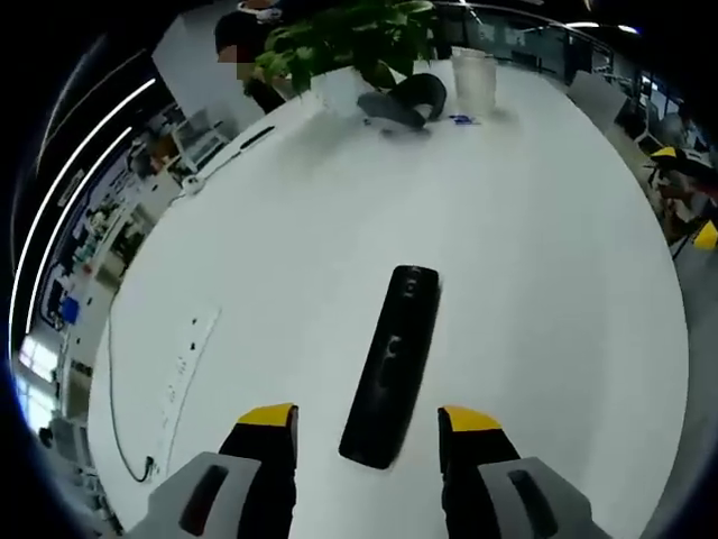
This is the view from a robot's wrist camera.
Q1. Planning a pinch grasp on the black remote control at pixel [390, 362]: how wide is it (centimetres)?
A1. 4.1 centimetres

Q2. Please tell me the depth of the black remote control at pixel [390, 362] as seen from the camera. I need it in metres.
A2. 0.158 metres

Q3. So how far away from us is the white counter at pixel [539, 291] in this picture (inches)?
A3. 6.5 inches

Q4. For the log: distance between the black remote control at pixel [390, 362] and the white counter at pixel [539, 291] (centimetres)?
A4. 13.8 centimetres

